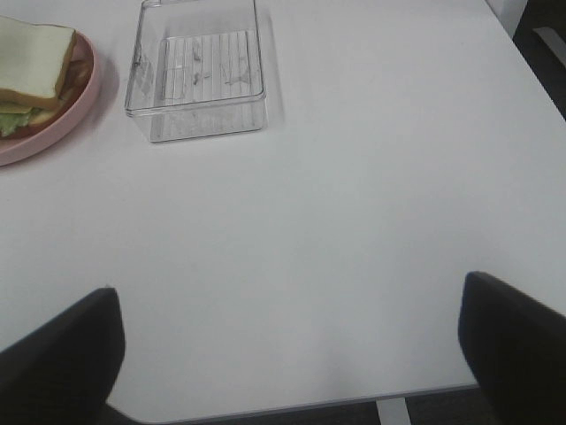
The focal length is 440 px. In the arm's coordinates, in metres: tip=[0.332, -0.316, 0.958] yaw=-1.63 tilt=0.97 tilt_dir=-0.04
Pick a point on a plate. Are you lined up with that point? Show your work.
Plate: at (14, 150)
Where the gripper would land, going straight down: (282, 424)
Error right in the picture: about -0.250 m
Error up in the picture: about 0.234 m
Picture right, in the arm's axes = (cos(yaw), sin(yaw)) = (cos(-1.63), sin(-1.63)) = (-0.059, -0.998)
Picture up, in the arm's axes = (-sin(yaw), cos(yaw)) = (0.998, -0.059)
Move = error right * picture right + error up * picture up = -0.250 * (-0.059, -0.998) + 0.234 * (0.998, -0.059) = (0.248, 0.236) m
Target = tip + move = (0.332, -0.316) + (0.248, 0.236) = (0.580, -0.080) m
Distance to move = sqrt(0.248^2 + 0.236^2) = 0.342 m
Lined up (within 0.02 m)? 0.342 >= 0.02, so no
